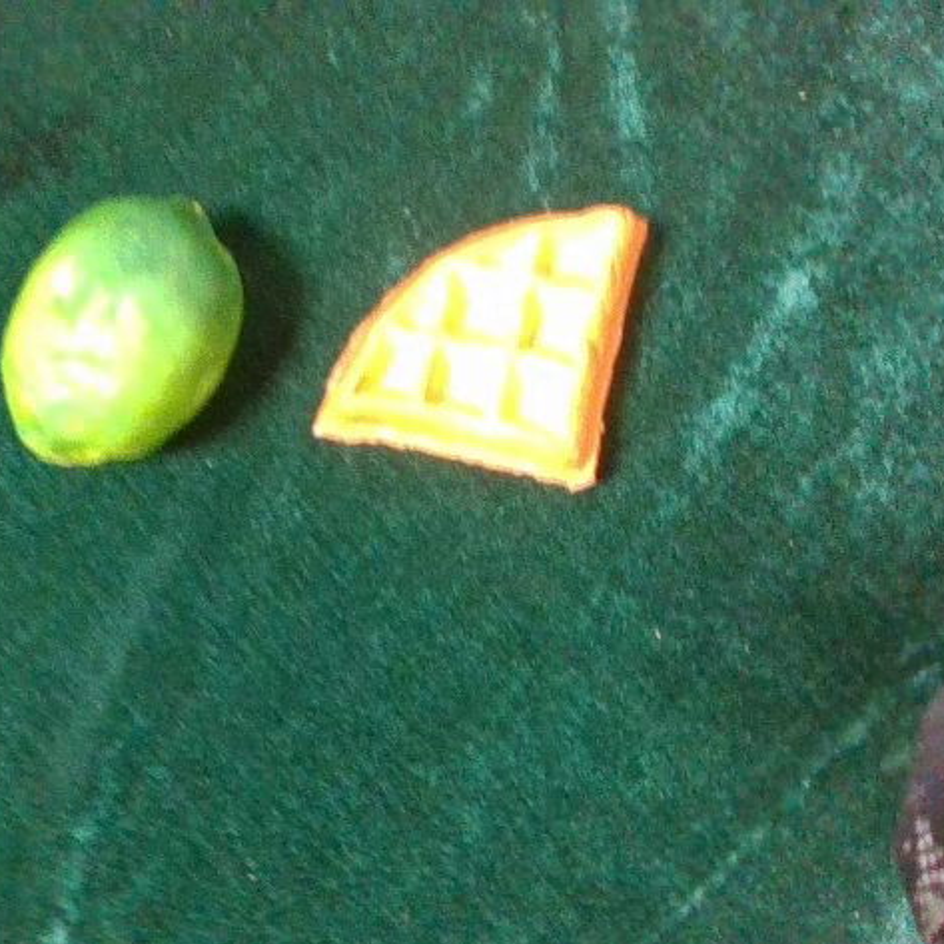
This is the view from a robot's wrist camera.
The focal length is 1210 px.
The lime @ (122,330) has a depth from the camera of 34.4 cm.
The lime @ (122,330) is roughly 6.8 cm across.
